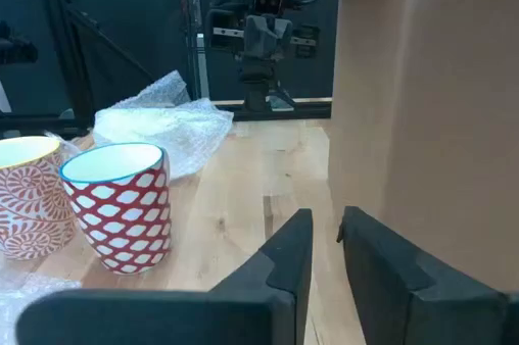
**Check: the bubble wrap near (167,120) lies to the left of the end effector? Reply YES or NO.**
YES

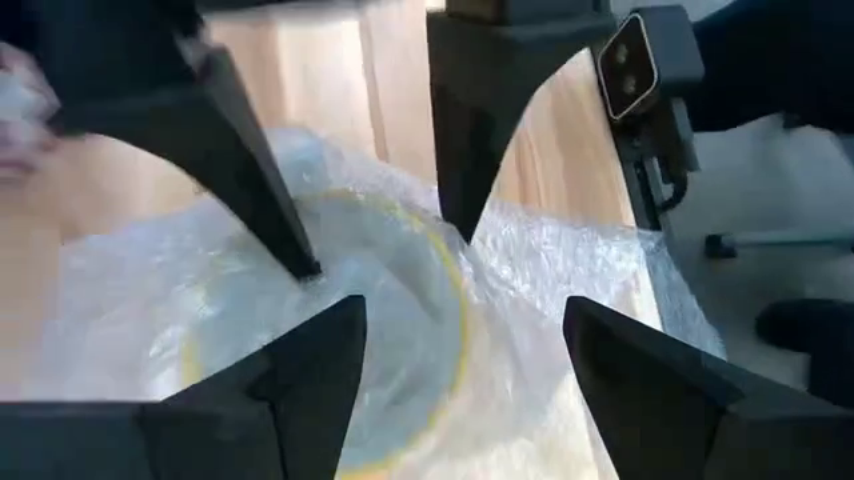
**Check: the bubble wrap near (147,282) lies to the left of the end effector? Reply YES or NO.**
YES

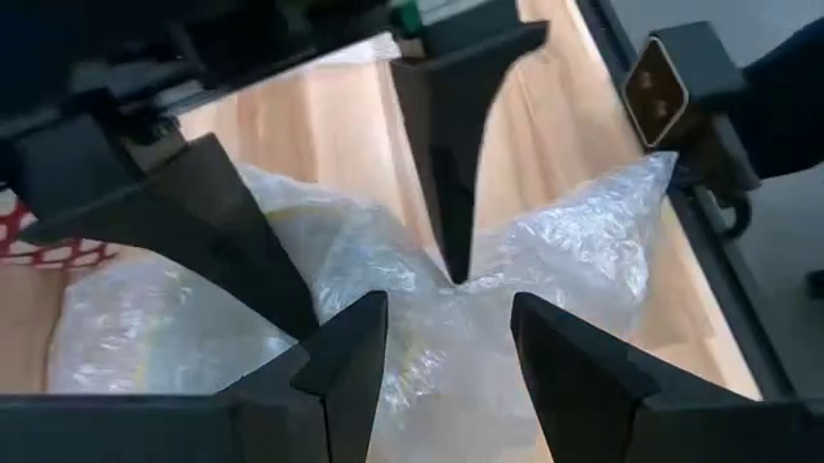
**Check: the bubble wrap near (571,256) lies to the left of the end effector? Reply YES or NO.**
NO

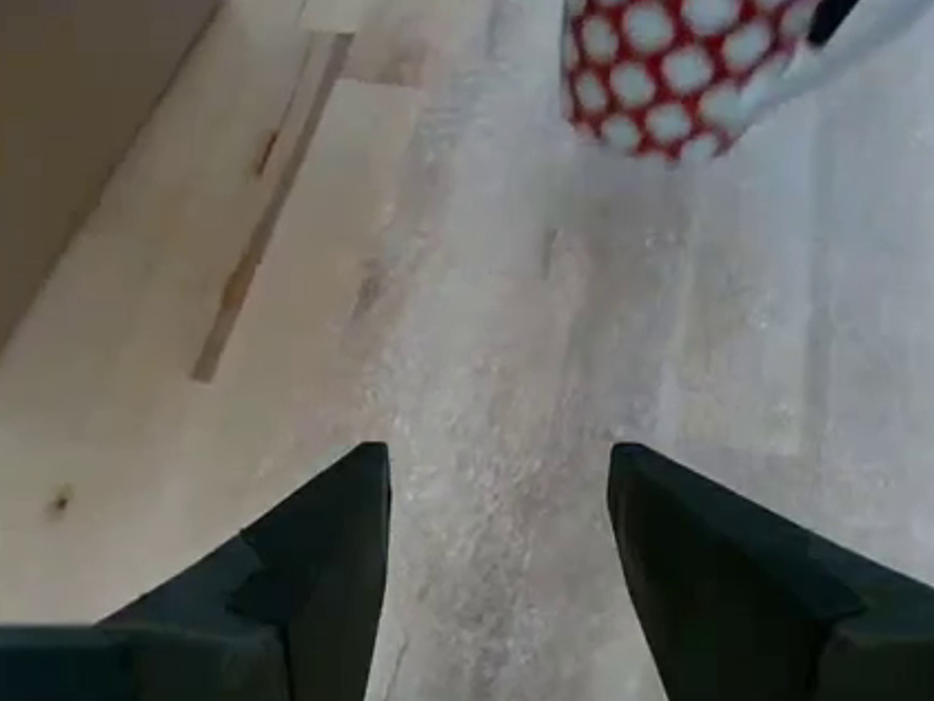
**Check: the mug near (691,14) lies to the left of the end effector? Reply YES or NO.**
NO

